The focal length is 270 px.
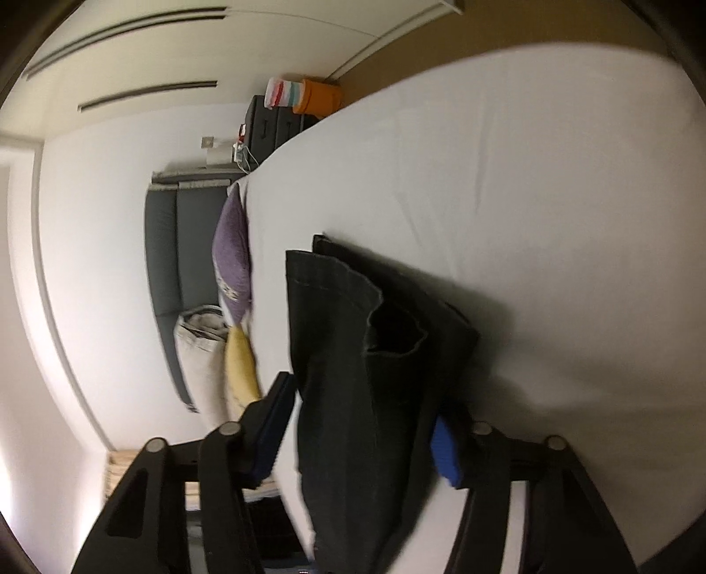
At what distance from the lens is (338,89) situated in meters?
1.358

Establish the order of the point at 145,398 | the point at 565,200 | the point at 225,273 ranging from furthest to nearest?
1. the point at 145,398
2. the point at 225,273
3. the point at 565,200

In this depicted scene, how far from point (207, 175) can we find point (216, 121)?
62.2cm

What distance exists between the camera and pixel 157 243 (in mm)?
1747

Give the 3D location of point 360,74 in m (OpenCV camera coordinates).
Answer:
(0.026, -1.313, 1.134)

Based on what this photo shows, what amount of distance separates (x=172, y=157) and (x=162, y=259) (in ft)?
3.066

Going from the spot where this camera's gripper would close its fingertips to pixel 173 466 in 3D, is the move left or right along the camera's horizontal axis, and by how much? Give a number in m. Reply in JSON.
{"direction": "left", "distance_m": 0.054}

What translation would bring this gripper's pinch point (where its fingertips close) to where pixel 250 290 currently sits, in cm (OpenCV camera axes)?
(-38.6, -8.9, 81.4)

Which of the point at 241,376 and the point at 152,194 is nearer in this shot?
the point at 241,376

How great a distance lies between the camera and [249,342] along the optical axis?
1203 mm

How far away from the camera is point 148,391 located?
2094 millimetres

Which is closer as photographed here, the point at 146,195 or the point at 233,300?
the point at 233,300

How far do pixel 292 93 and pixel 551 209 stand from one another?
189.1cm

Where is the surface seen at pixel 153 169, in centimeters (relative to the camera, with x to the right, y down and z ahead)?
(-179.6, -120.6, 168.3)

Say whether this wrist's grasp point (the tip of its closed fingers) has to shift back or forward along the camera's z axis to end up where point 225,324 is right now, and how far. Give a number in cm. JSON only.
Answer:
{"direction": "forward", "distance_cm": 174.5}

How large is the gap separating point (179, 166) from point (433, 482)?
2657 mm

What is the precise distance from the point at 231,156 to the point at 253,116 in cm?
49.8

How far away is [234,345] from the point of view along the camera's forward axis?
1164 mm

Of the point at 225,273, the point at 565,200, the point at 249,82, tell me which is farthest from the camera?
the point at 249,82

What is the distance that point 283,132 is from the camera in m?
1.602

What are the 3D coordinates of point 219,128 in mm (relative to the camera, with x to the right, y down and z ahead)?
(-1221, -1578, 1815)

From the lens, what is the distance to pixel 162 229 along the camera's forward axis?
172.9 centimetres

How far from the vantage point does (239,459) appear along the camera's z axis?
0.063m

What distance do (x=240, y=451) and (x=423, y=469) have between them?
89 millimetres

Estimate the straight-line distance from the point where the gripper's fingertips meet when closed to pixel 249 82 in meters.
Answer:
2.413

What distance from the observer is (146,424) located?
2137mm
